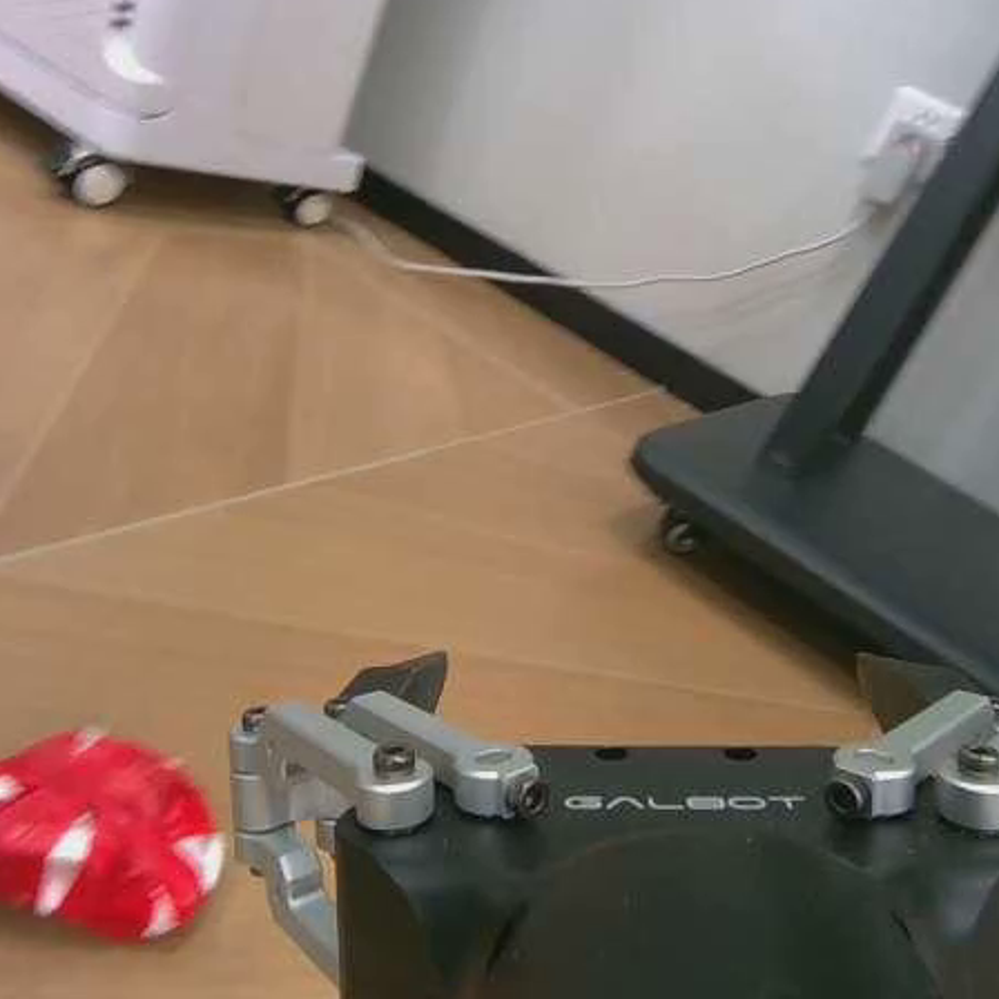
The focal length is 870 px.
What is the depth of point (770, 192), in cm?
102.8
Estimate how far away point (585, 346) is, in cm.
114.7
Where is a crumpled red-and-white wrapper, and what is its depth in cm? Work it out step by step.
Location: (70, 832)
Edges: (43, 917), (103, 735)
Size in pixels = sqrt((103 - 43)**2 + (917 - 735)**2) = 192 px
Actual size ~ 6.2 cm
Distance from the camera = focal length * actual size / size in pixels = 870 * 6.2 / 192 = 28.1 cm
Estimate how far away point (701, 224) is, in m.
1.072
